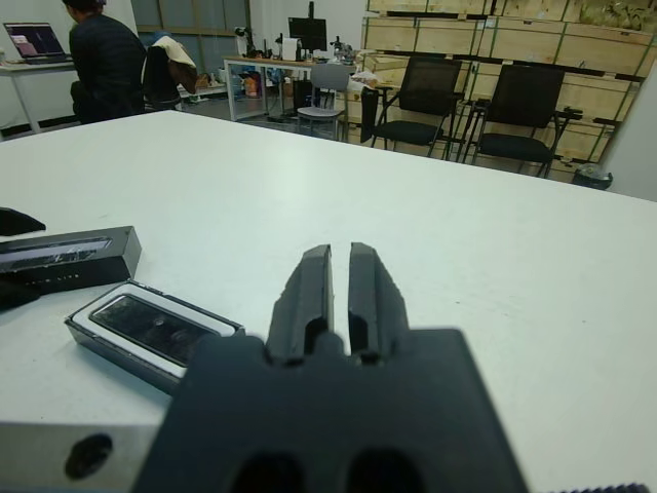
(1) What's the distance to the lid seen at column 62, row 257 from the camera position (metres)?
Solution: 0.241 m
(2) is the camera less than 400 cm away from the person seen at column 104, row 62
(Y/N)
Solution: Y
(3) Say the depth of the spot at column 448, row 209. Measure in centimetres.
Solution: 41.1 cm
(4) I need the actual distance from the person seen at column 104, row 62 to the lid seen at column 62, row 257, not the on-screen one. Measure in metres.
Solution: 2.225 m
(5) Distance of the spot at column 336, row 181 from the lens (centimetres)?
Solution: 47.3 cm
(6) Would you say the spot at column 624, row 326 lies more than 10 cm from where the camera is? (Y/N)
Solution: Y
